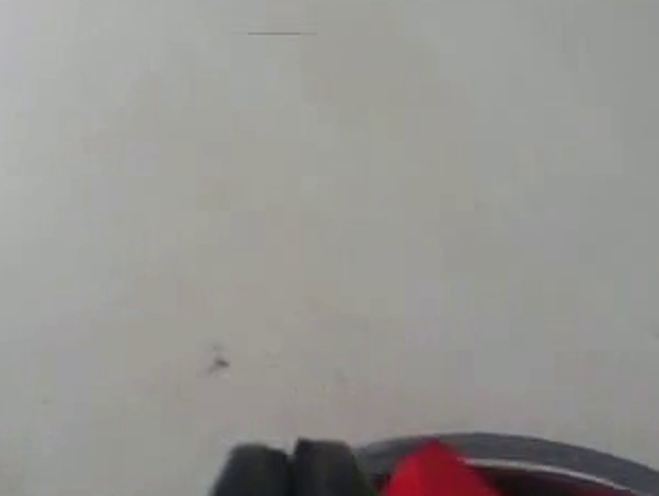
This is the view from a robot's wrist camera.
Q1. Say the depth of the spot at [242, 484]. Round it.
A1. About 10cm.

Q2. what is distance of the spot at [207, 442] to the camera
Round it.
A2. About 28cm.

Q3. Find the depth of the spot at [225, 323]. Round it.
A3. About 29cm.

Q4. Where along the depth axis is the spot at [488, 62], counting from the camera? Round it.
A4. About 31cm.

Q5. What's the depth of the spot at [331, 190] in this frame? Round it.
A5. About 30cm.

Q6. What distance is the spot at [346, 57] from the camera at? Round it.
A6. About 31cm.

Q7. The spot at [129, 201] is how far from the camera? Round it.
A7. About 29cm.

